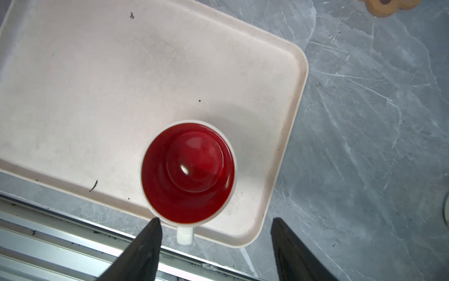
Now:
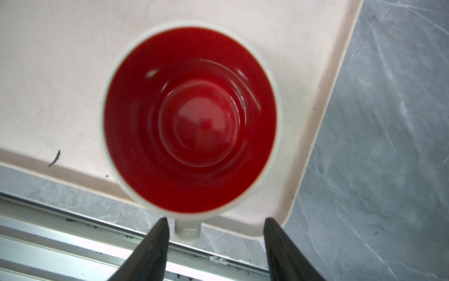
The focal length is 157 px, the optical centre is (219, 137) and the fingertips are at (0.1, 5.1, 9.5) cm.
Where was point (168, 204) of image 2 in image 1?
[172, 217]
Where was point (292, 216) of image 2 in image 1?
[265, 230]
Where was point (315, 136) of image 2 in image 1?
[278, 170]
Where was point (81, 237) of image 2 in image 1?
[106, 245]
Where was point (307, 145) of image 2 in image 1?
[273, 176]
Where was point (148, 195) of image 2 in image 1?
[160, 211]
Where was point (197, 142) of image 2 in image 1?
[192, 174]
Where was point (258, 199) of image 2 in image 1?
[239, 216]
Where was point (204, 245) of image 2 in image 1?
[198, 253]
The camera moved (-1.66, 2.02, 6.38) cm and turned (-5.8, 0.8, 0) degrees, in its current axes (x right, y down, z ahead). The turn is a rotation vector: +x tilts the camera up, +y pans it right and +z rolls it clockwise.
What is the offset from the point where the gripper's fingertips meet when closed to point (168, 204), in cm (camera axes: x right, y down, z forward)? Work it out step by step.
Match in image 1: (172, 217)
Lens distortion: small
Without the rotation = (172, 217) rotated by (5.8, -0.8, 0) degrees = (172, 198)
Shift in y = 198 - 204 = -6 px, too small to triangulate
Depth ~ 7.8 cm
Right of the camera ~ -2.5 cm
Down from the camera ~ 3.1 cm
From the fingertips = (right, down, depth) - fingertips = (-2.5, 3.1, 7.8) - (0.1, 5.1, 9.5) = (-2.6, -2.0, -1.7) cm
If I closed now, would that point be between the fingertips? no
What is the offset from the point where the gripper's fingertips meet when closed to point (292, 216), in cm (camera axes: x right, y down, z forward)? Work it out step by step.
Match in image 1: (265, 230)
Lens distortion: small
Without the rotation = (265, 230) rotated by (5.8, -0.8, 0) degrees = (260, 209)
Shift in x = 260 - 292 = -32 px
Pixels from centre = 260 - 219 = 41 px
Depth = (focal length * move right - pixels from centre * move ahead) / shift = (157 * (-1.66) - 41 * 6.38) / (-32) = (-260.62 - 261.58) / (-32) = -522.2 / (-32) = 16.3 cm
Right of the camera ~ 7.5 cm
Down from the camera ~ 7.6 cm
From the fingertips = (right, down, depth) - fingertips = (7.5, 7.6, 16.3) - (0.1, 5.1, 9.5) = (7.4, 2.5, 6.8) cm
If I closed now, would that point be between the fingertips? no
